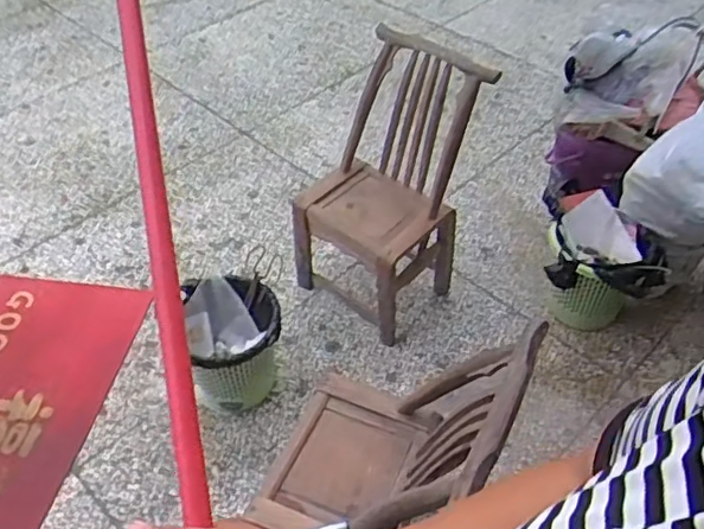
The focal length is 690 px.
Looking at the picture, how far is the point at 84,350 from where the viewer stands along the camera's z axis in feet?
6.555

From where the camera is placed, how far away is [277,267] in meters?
2.200

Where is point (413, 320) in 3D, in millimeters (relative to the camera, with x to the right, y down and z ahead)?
(176, 162, 2002)

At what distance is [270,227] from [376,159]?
1.868ft

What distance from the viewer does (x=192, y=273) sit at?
222.6cm

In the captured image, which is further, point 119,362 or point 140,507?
point 119,362

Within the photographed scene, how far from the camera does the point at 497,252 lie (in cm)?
214.1

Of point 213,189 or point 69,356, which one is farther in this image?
point 213,189

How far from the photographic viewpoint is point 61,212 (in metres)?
2.460

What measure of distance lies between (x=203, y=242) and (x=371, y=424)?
1080mm

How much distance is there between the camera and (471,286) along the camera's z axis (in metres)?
2.062

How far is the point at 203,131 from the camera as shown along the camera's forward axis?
9.144 feet

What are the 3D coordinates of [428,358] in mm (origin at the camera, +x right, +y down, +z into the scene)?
(211, 260, 1912)

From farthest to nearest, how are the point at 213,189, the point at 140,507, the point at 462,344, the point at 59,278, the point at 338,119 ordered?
1. the point at 338,119
2. the point at 213,189
3. the point at 59,278
4. the point at 462,344
5. the point at 140,507

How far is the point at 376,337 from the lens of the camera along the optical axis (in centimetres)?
197.2

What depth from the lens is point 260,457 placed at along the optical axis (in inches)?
68.03

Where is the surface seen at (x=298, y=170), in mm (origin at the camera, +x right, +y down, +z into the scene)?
(-199, -348, 2561)

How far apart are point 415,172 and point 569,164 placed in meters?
0.476

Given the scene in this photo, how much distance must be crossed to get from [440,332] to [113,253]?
3.626ft

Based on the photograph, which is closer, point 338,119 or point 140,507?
point 140,507

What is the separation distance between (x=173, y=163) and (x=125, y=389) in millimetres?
1024

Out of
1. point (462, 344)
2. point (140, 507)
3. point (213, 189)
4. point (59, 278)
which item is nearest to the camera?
point (140, 507)

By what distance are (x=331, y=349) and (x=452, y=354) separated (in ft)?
1.107
